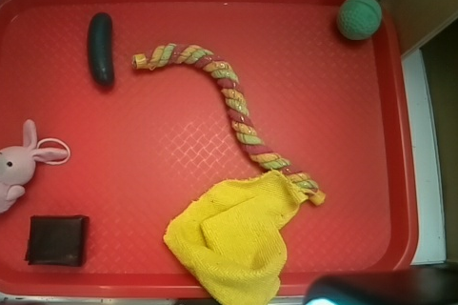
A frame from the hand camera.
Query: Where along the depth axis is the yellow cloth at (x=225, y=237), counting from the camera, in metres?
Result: 0.269 m
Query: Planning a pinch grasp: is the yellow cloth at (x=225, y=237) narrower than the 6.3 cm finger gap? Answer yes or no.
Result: no
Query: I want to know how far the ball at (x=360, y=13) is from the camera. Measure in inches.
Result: 11.1 in
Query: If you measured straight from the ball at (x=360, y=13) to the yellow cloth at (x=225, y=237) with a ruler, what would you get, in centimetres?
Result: 24.6 cm
